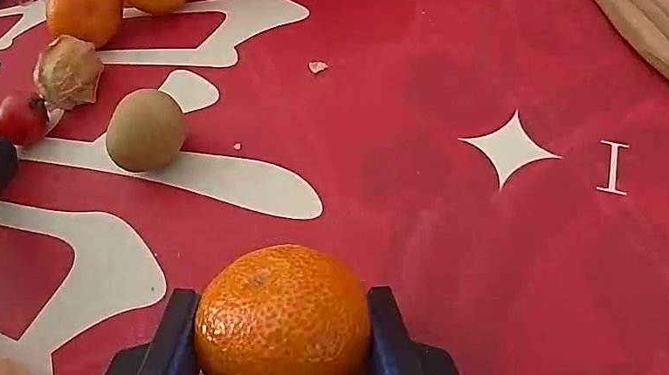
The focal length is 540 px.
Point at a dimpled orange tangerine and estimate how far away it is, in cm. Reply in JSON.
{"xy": [281, 330], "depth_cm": 9.4}
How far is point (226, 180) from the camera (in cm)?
16.7
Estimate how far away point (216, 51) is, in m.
0.21
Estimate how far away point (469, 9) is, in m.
0.19
